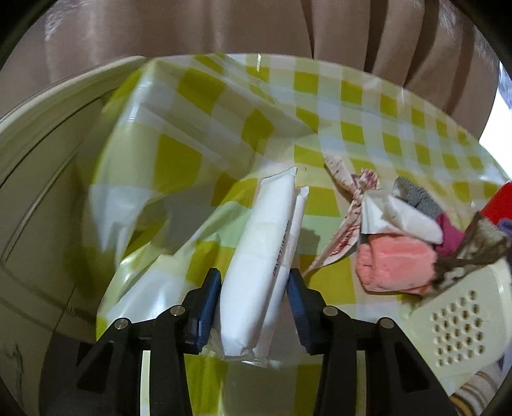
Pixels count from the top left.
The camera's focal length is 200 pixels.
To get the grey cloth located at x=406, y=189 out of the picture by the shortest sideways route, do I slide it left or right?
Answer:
Right
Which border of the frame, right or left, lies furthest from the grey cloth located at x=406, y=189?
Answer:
Left
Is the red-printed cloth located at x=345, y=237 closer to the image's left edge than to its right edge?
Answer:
No
